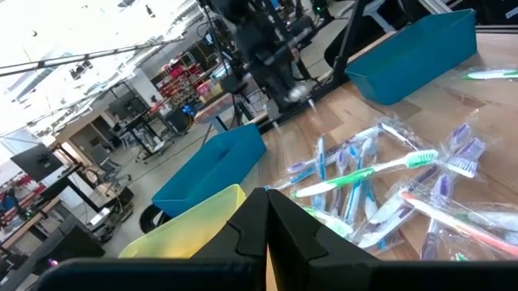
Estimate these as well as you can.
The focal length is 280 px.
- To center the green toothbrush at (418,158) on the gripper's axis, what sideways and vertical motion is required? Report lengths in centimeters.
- Move 18.9 cm right and 5.6 cm down.
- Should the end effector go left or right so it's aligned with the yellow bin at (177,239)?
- That's left.
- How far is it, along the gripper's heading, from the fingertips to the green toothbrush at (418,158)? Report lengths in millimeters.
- About 203 mm, forward only.
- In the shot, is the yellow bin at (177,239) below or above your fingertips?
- In the shot, the yellow bin at (177,239) is below the fingertips.
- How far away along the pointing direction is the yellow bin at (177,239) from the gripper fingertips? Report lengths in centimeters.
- I'd say 32.2 cm.
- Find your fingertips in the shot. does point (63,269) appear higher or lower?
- Point (63,269) is lower in the shot.
